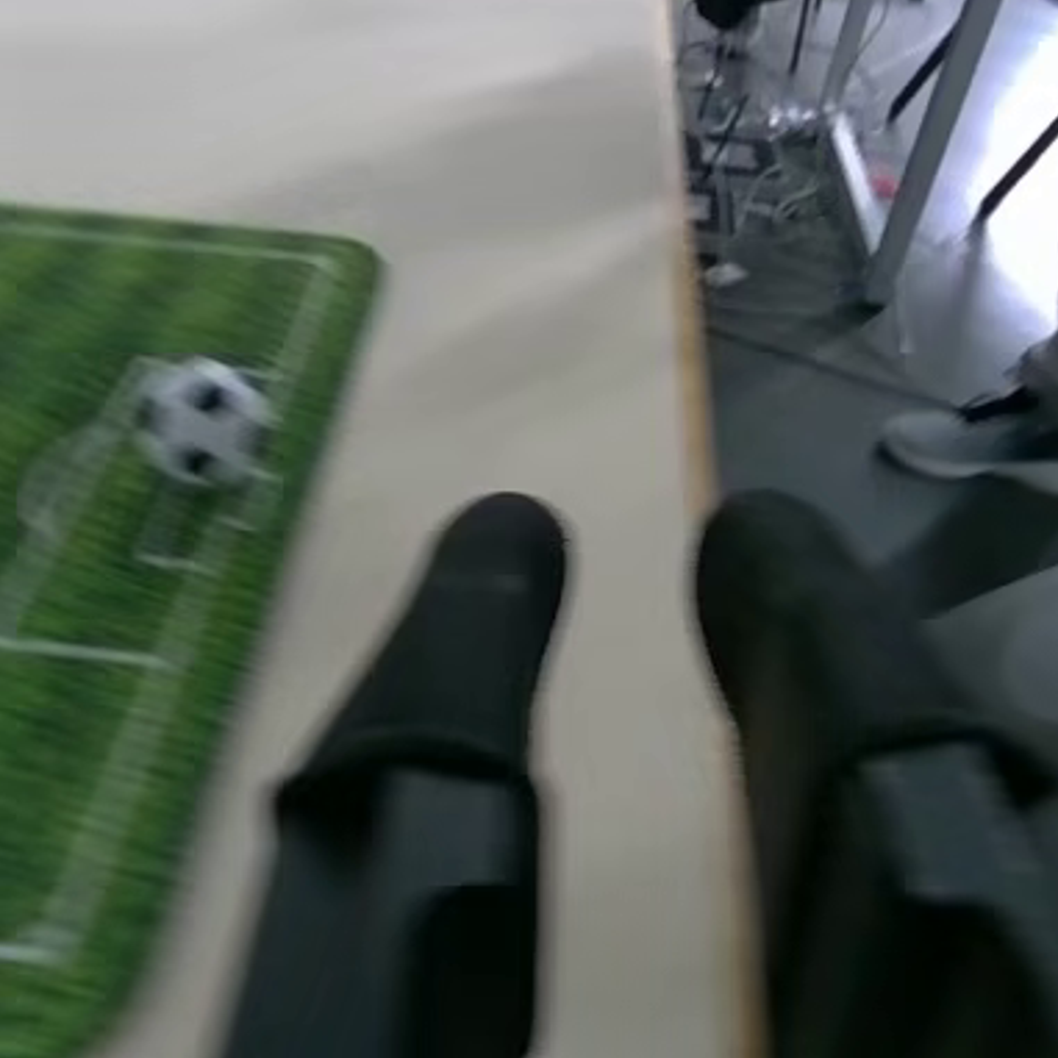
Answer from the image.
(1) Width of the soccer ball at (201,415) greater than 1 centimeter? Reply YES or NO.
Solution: YES.
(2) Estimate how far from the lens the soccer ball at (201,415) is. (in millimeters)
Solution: 211 millimeters.
